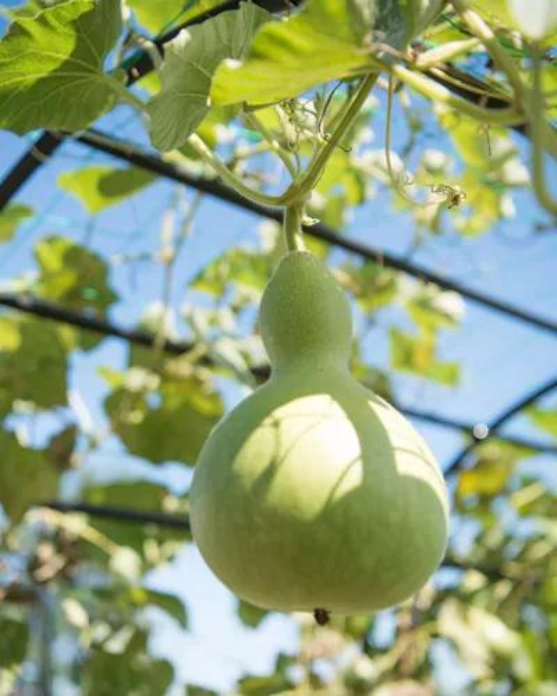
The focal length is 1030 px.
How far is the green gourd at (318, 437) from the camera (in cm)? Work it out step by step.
Edges: (302, 250), (302, 610)
Actual span ≈ 19.7 cm
Span in the image = 610 − 250 = 360 px
Depth = focal length × actual span / span in the image = 1030 × 19.7 / 360 = 56.4 cm
